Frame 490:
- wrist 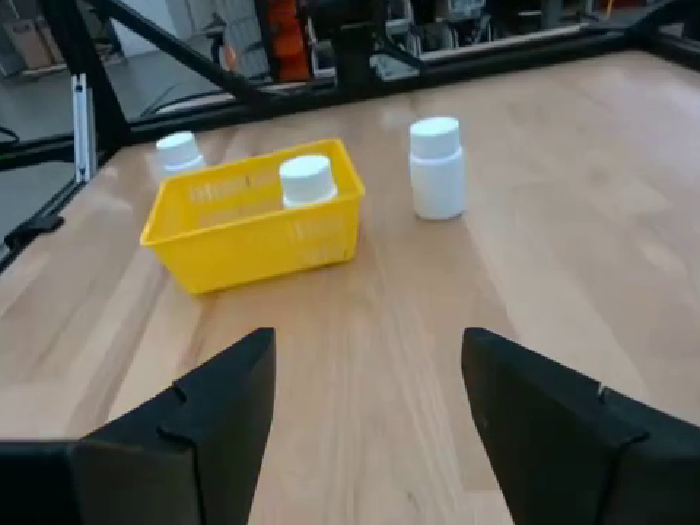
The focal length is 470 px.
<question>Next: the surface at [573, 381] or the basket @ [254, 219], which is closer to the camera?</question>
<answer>surface at [573, 381]</answer>
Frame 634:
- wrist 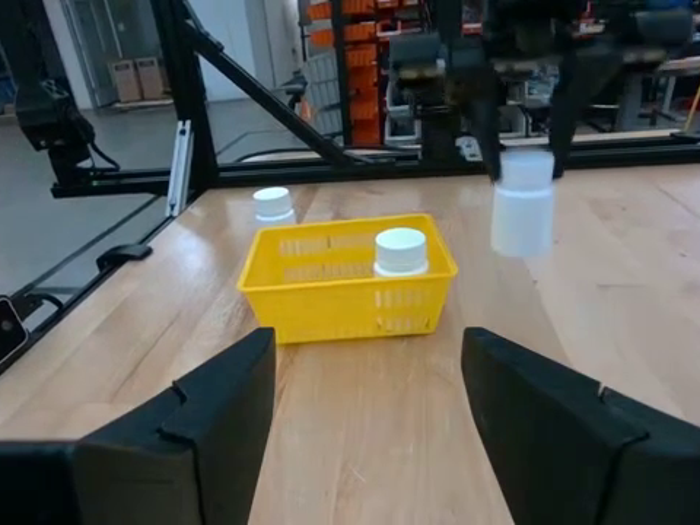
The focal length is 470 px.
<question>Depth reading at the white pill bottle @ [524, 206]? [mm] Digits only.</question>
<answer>329</answer>
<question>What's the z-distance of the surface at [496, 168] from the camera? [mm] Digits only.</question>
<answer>329</answer>
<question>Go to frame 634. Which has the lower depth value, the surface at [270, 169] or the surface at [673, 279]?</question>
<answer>surface at [673, 279]</answer>
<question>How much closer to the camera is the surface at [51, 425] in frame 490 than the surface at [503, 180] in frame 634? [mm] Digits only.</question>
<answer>62</answer>
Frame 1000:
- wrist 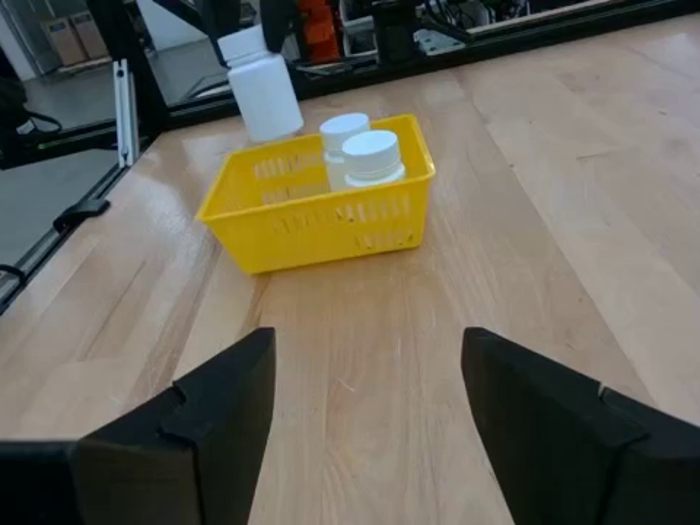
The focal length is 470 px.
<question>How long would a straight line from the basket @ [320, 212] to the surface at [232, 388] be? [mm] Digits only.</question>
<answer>231</answer>
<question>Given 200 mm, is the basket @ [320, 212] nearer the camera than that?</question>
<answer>No</answer>
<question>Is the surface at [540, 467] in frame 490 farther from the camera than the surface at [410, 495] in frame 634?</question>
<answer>No</answer>
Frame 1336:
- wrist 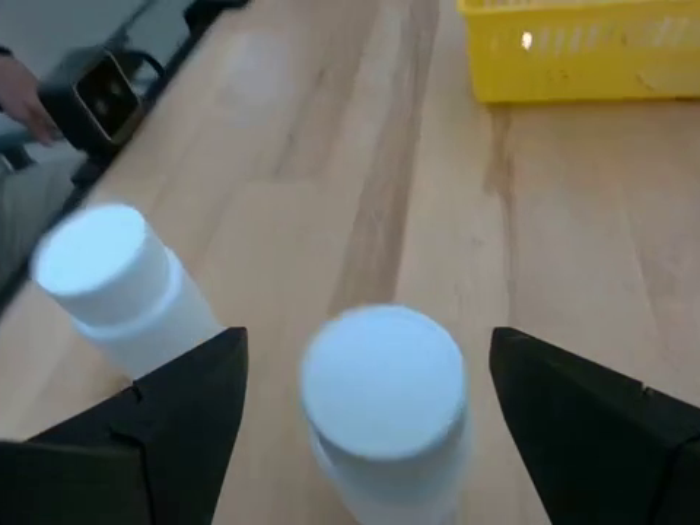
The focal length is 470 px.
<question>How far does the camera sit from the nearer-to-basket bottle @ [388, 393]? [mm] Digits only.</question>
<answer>99</answer>
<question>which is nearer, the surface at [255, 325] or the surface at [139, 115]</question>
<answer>surface at [255, 325]</answer>
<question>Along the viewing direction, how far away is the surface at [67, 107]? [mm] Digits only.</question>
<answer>261</answer>
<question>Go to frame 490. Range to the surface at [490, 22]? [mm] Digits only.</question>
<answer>2063</answer>
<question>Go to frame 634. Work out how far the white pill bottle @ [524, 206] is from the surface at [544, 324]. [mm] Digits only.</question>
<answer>94</answer>
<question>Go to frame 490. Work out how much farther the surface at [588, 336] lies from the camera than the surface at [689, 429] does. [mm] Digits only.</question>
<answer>196</answer>
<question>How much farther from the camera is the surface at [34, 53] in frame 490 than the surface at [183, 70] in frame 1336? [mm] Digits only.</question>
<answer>4023</answer>
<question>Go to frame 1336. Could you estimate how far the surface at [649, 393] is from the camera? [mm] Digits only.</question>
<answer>75</answer>
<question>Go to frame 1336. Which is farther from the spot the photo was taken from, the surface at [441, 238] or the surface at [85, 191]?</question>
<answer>surface at [85, 191]</answer>
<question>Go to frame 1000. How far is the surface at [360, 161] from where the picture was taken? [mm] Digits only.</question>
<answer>296</answer>
